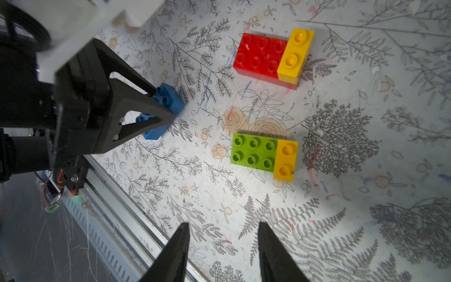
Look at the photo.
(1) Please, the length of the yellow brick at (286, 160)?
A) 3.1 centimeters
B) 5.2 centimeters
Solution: A) 3.1 centimeters
